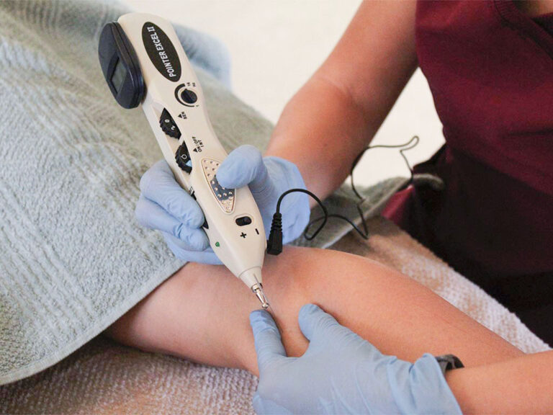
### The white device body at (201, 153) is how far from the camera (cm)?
60.1

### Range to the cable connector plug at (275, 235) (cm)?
59.0

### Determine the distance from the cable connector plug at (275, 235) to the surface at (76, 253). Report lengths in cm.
17.1

